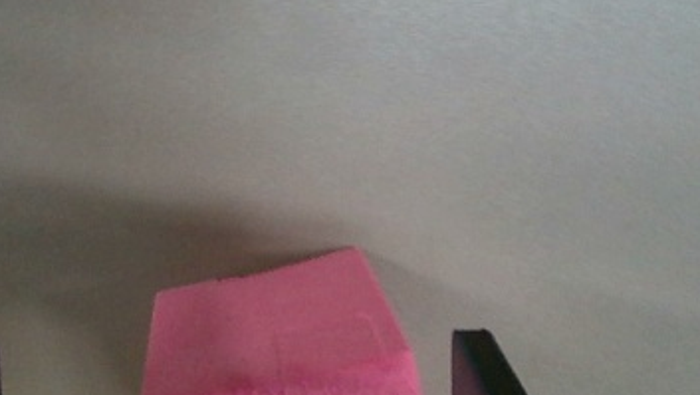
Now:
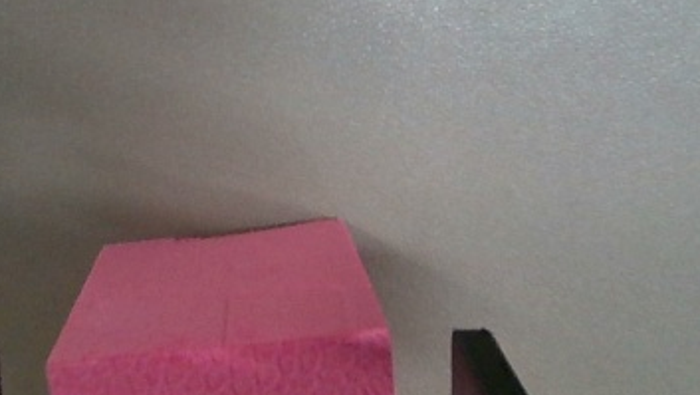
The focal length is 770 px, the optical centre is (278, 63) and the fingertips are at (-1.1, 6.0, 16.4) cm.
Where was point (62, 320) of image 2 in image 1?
[140, 363]
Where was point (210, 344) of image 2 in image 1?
[265, 376]
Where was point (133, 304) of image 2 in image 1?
[194, 343]
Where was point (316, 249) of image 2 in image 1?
[340, 279]
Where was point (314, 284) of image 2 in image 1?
[343, 314]
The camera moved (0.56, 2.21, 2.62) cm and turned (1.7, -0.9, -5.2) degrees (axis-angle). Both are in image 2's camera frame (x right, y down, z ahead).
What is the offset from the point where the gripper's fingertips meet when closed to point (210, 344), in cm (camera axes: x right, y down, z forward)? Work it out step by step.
Match in image 1: (265, 376)
Lens distortion: small
Without the rotation = (265, 376) rotated by (-1.7, 0.9, 5.2) degrees = (247, 401)
Shift in y = 401 − 344 = 57 px
Pixels from centre = 401 − 63 = 338 px
Depth = (focal length × move down − pixels from centre × move ahead) ÷ shift = (770 × 2.21 − 338 × 2.62) ÷ 57 = (1701.7 − 885.56) ÷ 57 = 816.14 ÷ 57 = 14.3 cm
Right of the camera = (x − centre x) × depth ÷ focal length = (210 − 278) × 14.3 ÷ 770 = -1.3 cm
Down from the camera = (y − centre y) × depth ÷ focal length = (344 − 63) × 14.3 ÷ 770 = 5.2 cm
Offset = (right, down, depth) − fingertips = (-1.3, 5.2, 14.3) − (-1.1, 6.0, 16.4) = (-0.2, -0.8, -2.1) cm
Between the fingers? yes
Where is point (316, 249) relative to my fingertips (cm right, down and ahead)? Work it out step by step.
Match in image 1: (340, 279)
Lens distortion: small
Without the rotation = (340, 279) rotated by (-1.7, 0.9, 5.2) degrees = (332, 309)
Shift in y = 309 − 249 = 60 px
Pixels from centre = 309 − 63 = 246 px
Depth = (focal length × move down − pixels from centre × move ahead) ÷ shift = (770 × 2.21 − 246 × 2.62) ÷ 60 = (1701.7 − 644.52) ÷ 60 = 1057.18 ÷ 60 = 17.6 cm
Right of the camera = (x − centre x) × depth ÷ focal length = (316 − 278) × 17.6 ÷ 770 = 0.9 cm
Down from the camera = (y − centre y) × depth ÷ focal length = (249 − 63) × 17.6 ÷ 770 = 4.3 cm
Offset = (right, down, depth) − fingertips = (0.9, 4.3, 17.6) − (-1.1, 6.0, 16.4) = (2.0, -1.7, 1.2) cm
Between the fingers? maybe
